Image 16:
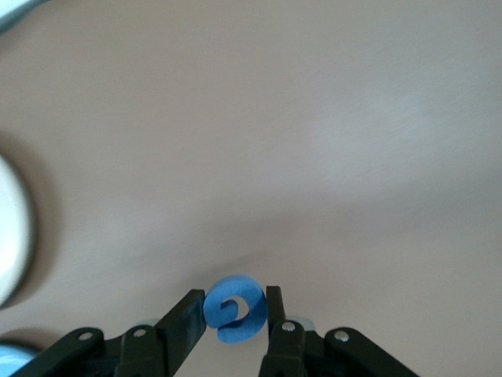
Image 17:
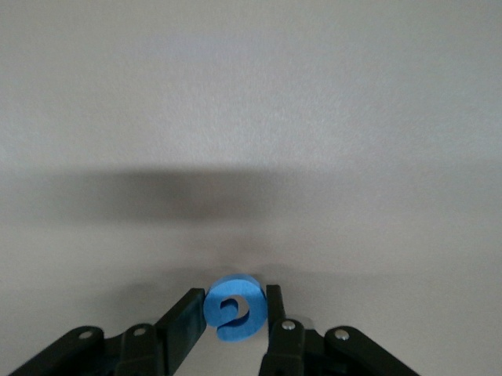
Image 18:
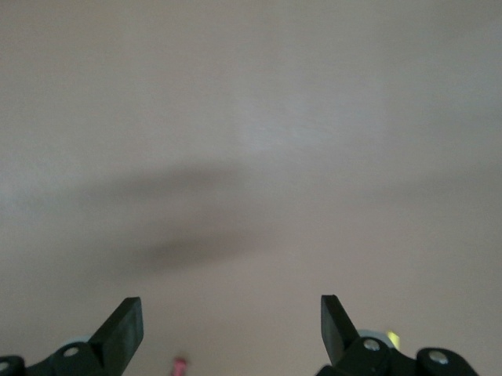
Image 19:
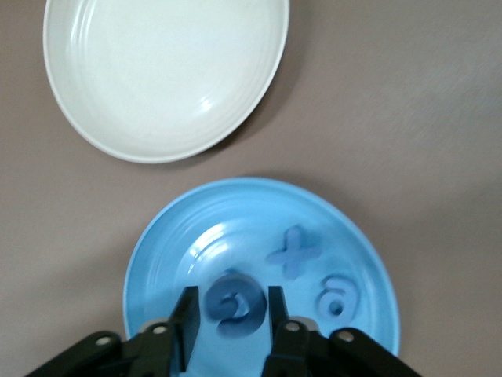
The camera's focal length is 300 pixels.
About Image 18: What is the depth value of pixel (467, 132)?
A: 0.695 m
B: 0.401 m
B: 0.401 m
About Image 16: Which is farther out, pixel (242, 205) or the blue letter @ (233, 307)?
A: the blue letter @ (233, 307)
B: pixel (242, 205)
B: pixel (242, 205)
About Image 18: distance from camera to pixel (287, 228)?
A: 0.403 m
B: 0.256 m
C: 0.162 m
A: 0.403 m
